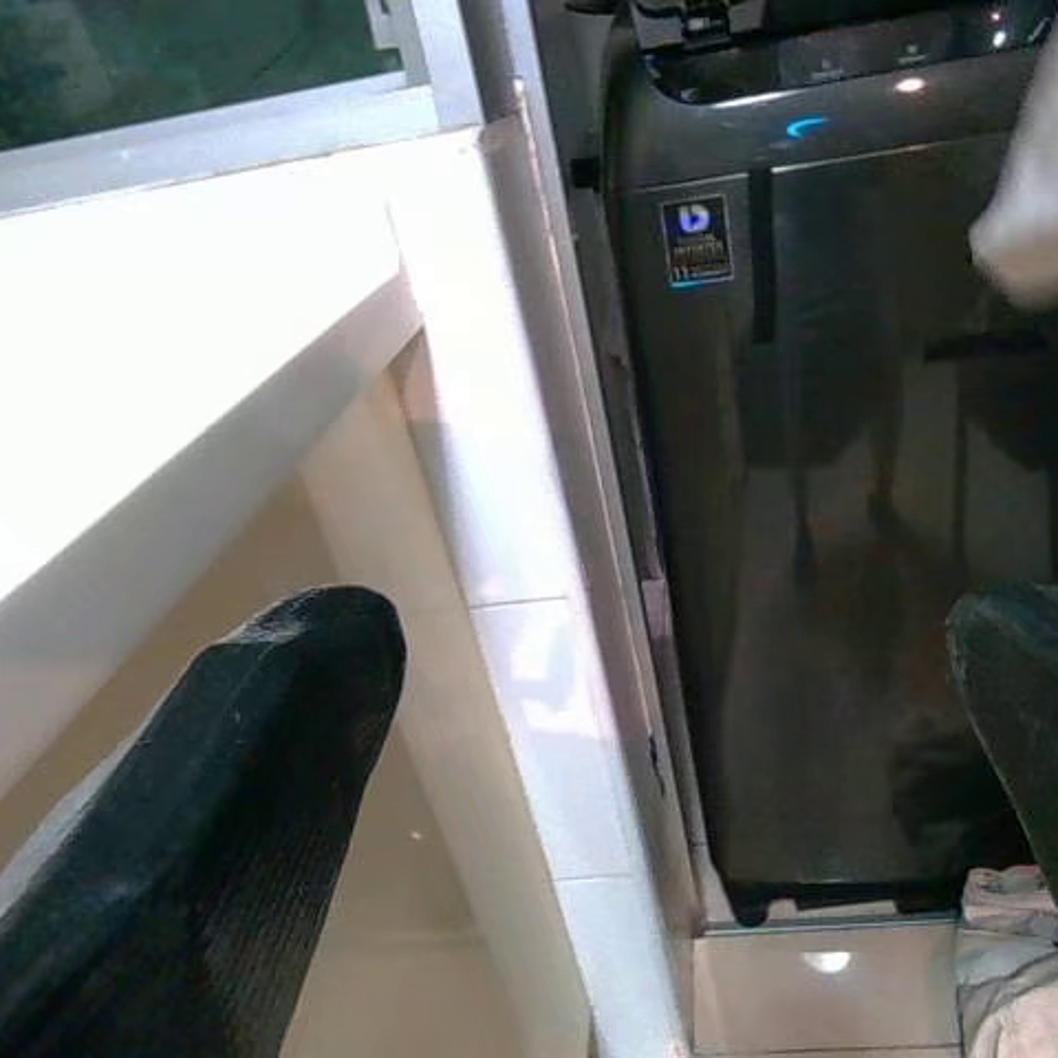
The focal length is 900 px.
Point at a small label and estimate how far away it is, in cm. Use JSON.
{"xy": [695, 225], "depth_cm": 63.9}
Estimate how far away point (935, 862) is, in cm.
95.1
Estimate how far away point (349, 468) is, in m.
0.450
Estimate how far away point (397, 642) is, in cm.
10.4
